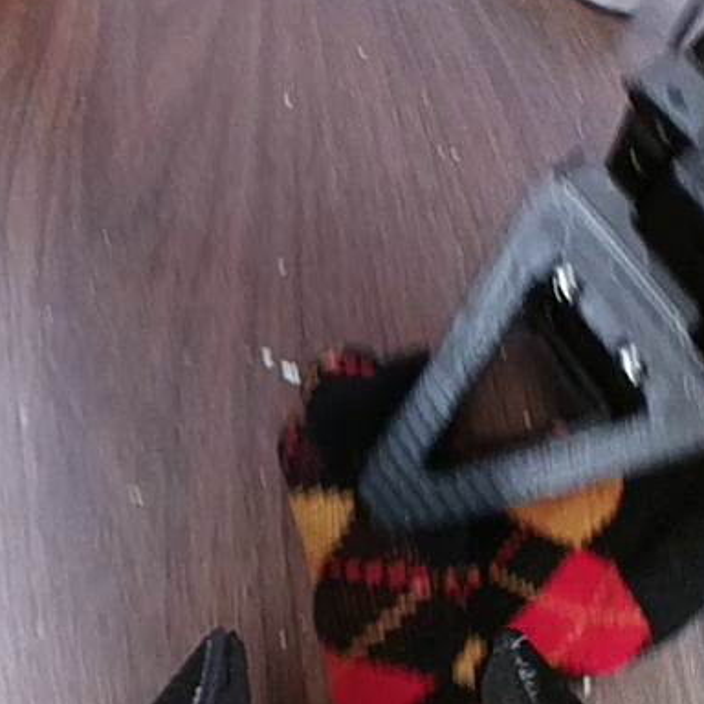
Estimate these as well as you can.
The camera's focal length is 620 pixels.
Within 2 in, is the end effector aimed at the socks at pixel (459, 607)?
Yes
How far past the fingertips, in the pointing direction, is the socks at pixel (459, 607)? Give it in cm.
2.8 cm
